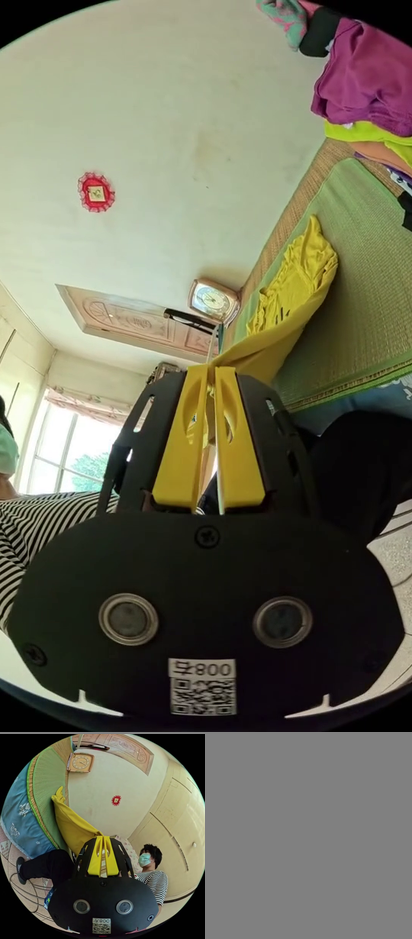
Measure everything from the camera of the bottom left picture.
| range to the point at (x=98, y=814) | 1.45 meters. |
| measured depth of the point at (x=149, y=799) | 1.44 meters. |
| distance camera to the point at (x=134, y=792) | 1.17 meters. |
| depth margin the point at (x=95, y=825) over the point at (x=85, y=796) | 0.74 meters. |
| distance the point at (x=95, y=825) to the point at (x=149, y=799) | 2.06 meters. |
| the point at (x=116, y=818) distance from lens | 1.77 meters. |
